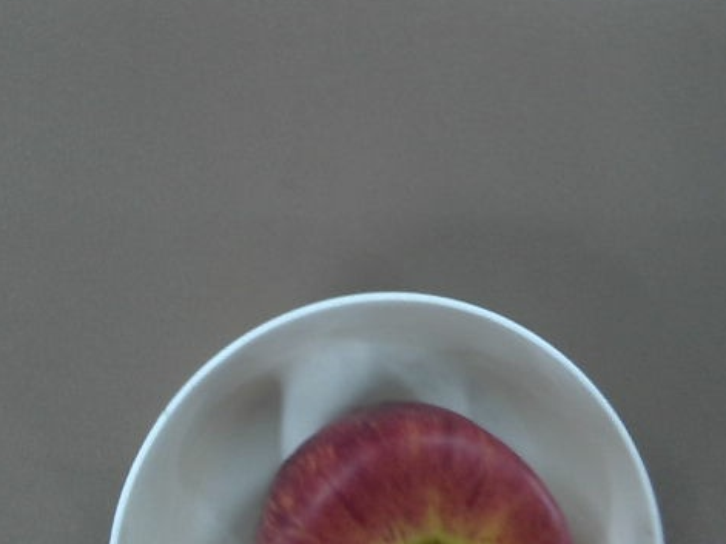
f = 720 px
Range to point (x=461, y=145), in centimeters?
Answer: 21.2 centimeters
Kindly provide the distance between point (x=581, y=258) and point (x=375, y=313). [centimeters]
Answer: 7.5 centimeters
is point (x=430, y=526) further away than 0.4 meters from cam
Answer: No
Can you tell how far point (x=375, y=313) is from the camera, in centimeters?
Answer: 17.2 centimeters
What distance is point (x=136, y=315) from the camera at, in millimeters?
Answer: 203 millimeters
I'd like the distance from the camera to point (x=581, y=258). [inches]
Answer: 8.4 inches
